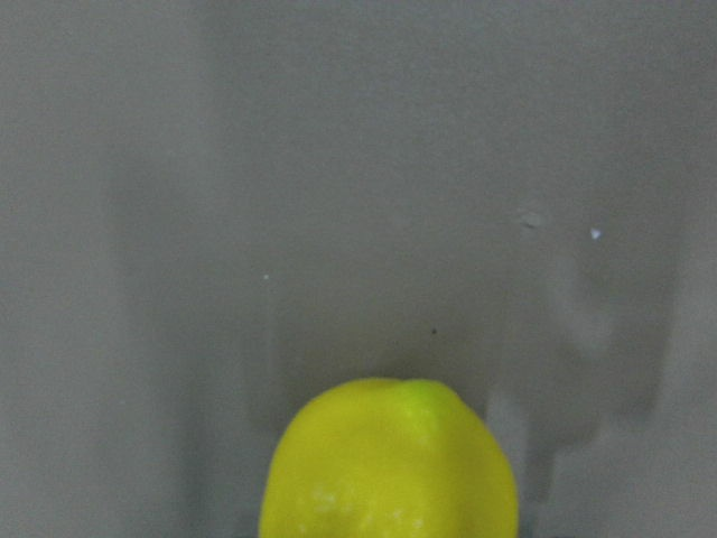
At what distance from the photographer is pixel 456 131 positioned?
130mm

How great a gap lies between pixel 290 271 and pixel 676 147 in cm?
10.3

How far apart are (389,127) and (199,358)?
89mm

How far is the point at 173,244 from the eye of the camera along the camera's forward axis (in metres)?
0.147

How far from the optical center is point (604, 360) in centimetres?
14.5

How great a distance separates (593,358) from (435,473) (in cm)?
6.4

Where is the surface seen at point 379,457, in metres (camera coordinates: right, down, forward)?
(0.004, 0.041, 0.111)

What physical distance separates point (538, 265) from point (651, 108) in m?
0.046

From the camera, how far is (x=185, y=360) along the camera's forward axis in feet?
0.522

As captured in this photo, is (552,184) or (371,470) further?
(552,184)

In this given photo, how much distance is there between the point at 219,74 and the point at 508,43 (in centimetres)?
7.1

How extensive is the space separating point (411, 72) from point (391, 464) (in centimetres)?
9.1

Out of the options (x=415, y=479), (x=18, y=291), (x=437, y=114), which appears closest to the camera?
(x=415, y=479)

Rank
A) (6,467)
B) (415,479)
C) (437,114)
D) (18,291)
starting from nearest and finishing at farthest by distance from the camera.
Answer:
(415,479) → (437,114) → (18,291) → (6,467)

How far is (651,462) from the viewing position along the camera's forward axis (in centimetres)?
15.4

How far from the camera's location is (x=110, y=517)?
183 mm

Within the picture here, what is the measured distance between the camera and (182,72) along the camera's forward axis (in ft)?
0.432

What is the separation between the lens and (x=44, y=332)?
0.161m

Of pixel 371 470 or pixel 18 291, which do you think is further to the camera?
pixel 18 291

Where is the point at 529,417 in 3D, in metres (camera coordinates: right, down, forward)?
(0.050, 0.044, 0.153)

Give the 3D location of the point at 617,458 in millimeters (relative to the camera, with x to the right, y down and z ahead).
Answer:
(77, 57, 155)

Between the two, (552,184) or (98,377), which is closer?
(552,184)

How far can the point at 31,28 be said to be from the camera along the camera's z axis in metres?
0.132
